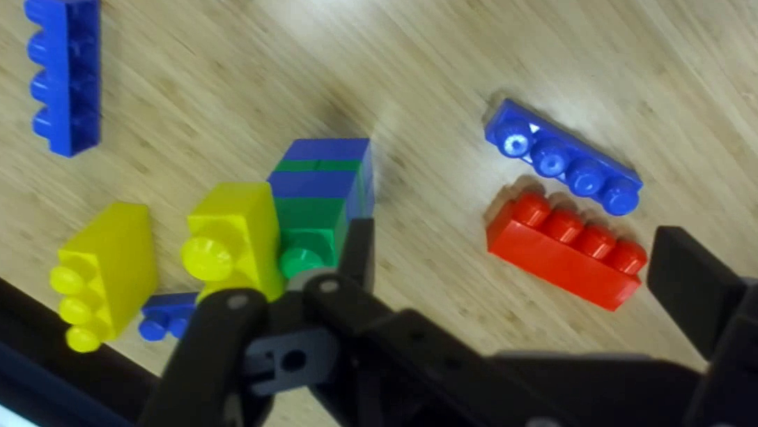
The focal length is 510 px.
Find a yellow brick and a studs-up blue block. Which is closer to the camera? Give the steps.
Yellow brick: at (104, 275), depth: about 41.1 cm
Studs-up blue block: at (168, 309), depth: about 49.4 cm
Depths: 41.1 < 49.4
Closer to the camera: yellow brick
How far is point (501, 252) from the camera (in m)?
0.428
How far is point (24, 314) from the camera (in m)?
0.658
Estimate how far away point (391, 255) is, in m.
0.477
